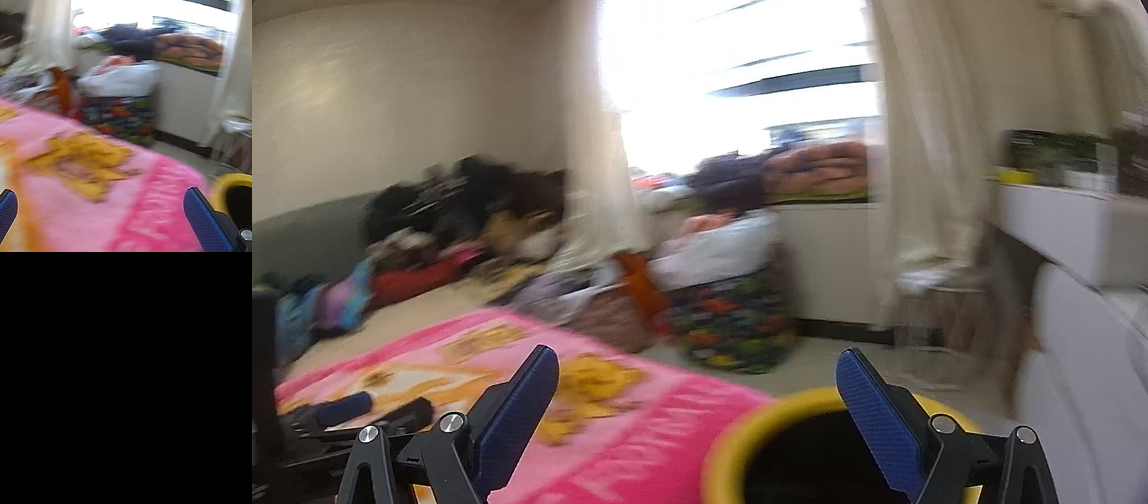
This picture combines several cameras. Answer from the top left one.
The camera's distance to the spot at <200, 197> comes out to 0.10 metres.
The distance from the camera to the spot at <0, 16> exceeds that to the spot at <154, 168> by 0.86 metres.
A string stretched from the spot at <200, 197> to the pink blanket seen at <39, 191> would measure 0.27 metres.
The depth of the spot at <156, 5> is 2.03 metres.
